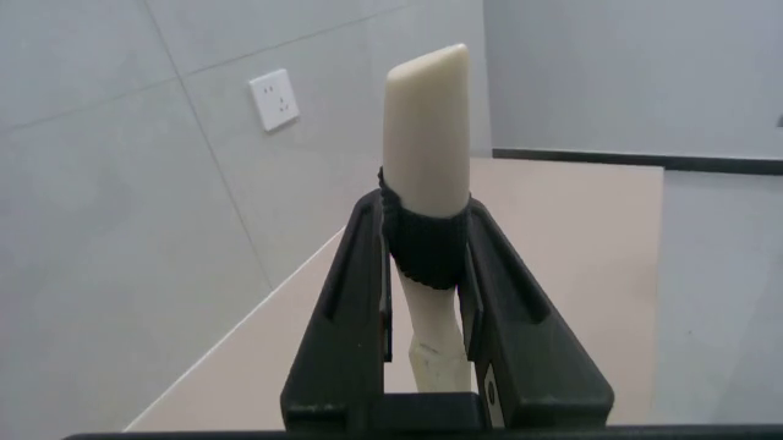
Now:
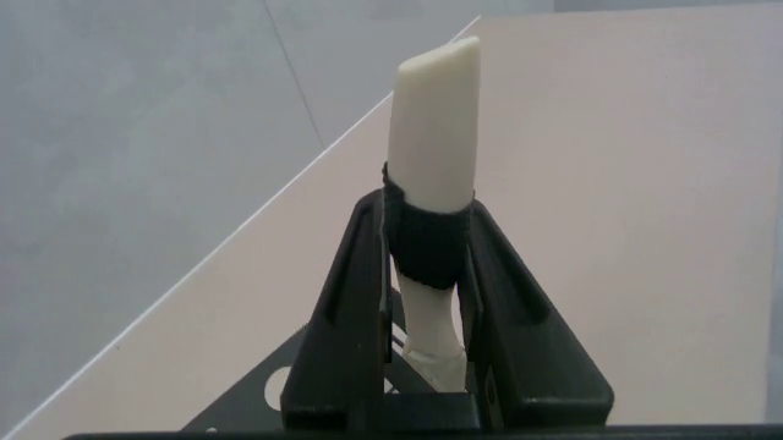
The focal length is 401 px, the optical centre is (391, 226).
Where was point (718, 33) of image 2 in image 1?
[611, 186]
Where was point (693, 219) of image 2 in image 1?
hidden
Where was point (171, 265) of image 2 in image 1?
[102, 421]
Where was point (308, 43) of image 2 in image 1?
[258, 198]
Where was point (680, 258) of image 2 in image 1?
hidden
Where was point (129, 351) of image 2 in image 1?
out of view
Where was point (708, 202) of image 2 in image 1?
[599, 356]
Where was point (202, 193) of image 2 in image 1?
[143, 345]
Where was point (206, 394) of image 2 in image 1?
out of view
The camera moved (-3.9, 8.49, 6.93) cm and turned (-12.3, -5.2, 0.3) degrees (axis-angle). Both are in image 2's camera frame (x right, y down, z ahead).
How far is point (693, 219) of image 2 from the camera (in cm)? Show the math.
In image 1: hidden, so can't triangulate
Estimated depth ~ 43.2 cm
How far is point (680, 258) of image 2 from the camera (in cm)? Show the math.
In image 1: hidden, so can't triangulate
Estimated depth ~ 39.6 cm
